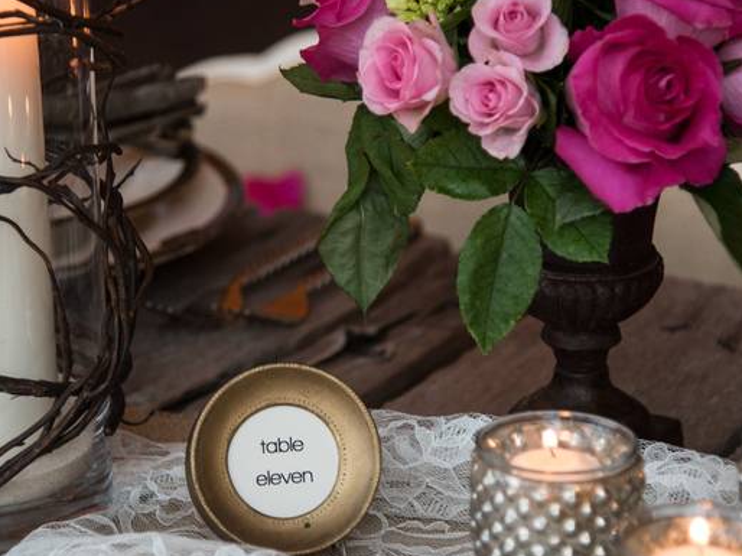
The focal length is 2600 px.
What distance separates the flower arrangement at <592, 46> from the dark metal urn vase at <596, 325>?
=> About 159 mm.
